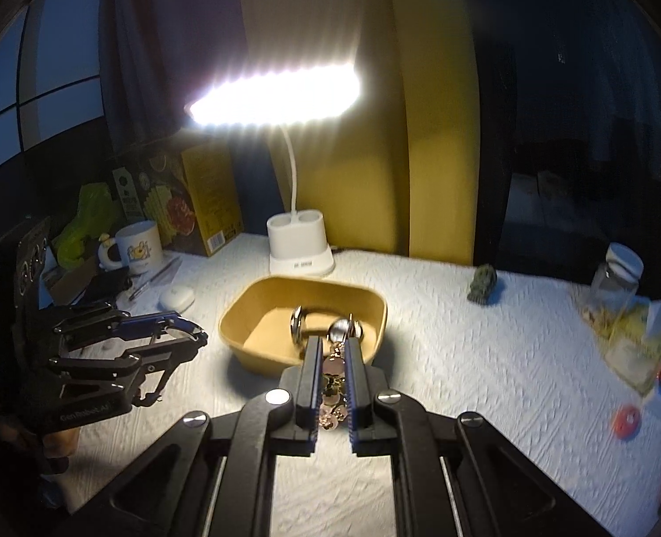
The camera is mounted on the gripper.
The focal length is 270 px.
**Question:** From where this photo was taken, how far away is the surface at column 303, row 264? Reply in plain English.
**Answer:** The surface at column 303, row 264 sits 42.5 centimeters from the camera.

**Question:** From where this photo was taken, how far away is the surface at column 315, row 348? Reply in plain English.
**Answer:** The surface at column 315, row 348 sits 10.9 centimeters from the camera.

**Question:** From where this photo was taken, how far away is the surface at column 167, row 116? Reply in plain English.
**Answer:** The surface at column 167, row 116 sits 46.4 centimeters from the camera.

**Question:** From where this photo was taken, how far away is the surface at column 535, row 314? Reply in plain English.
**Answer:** The surface at column 535, row 314 sits 28.7 centimeters from the camera.

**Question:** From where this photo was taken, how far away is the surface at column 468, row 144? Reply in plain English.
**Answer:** The surface at column 468, row 144 sits 27.7 centimeters from the camera.

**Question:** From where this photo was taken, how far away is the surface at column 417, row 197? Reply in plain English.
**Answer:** The surface at column 417, row 197 sits 37.5 centimeters from the camera.

